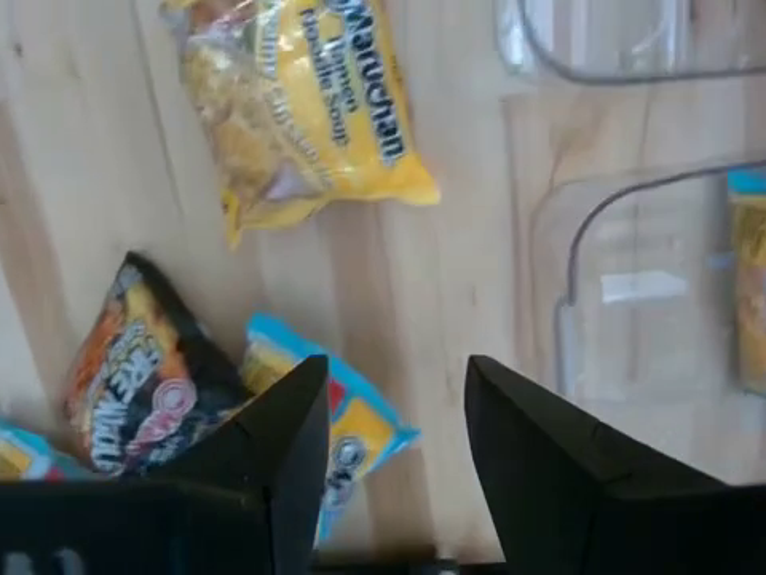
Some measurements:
**Distance the end effector must still advance to come level with the yellow packet near x=289, y=69?**
19.1 centimetres

**How far should the hand move laterally to line up with the yellow packet near x=289, y=69?**
4.2 centimetres left

**Seen from my wrist camera, is the light-blue Maruchan packet near x=371, y=433 above or below my line, and how far?**
12.9 centimetres down

